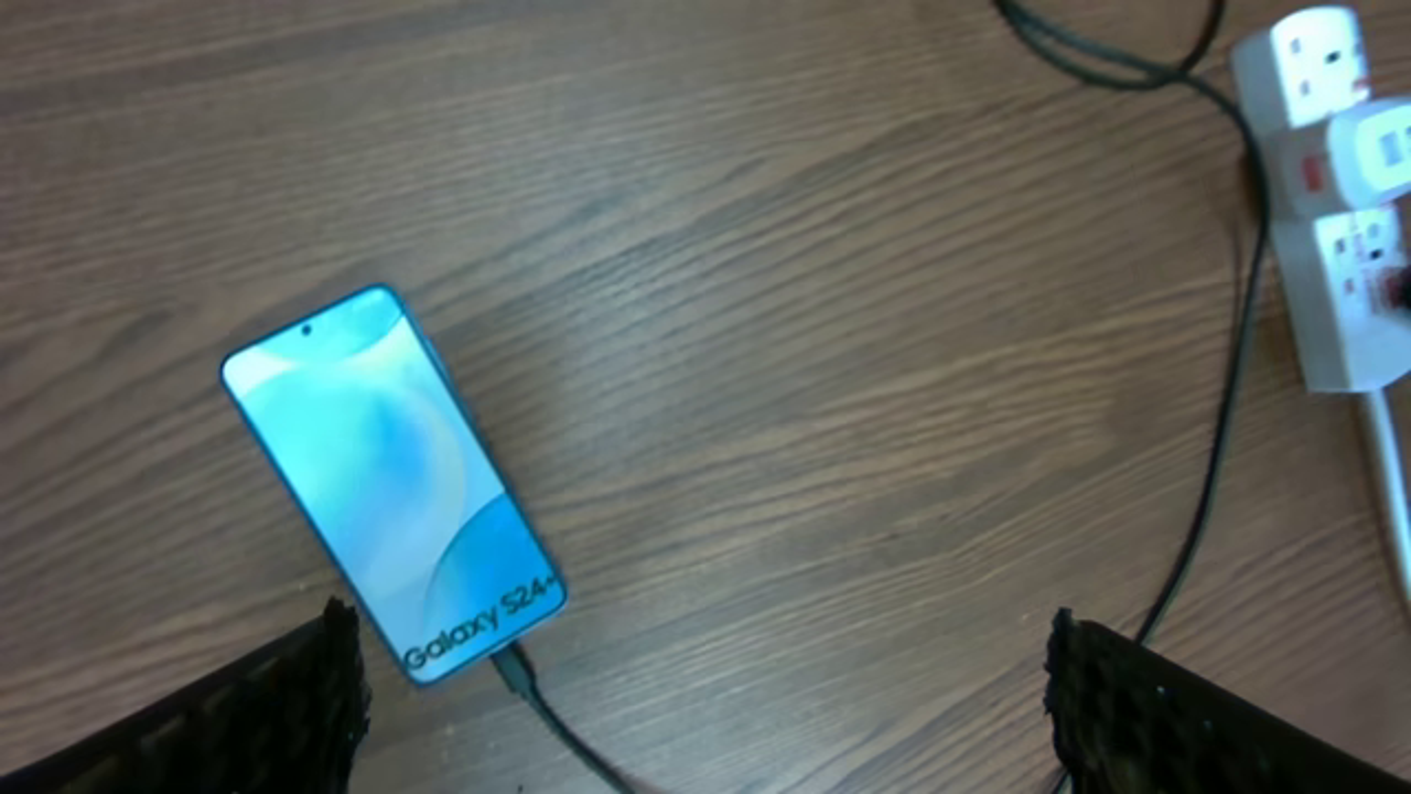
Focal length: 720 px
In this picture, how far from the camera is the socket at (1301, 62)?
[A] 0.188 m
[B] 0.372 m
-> B
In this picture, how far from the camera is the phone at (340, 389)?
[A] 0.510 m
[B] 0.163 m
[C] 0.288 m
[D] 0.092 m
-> C
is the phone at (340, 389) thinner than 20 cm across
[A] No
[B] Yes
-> B
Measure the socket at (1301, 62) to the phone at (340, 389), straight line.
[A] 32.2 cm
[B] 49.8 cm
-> B
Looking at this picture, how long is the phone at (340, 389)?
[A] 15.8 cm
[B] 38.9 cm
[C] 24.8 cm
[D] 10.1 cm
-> A
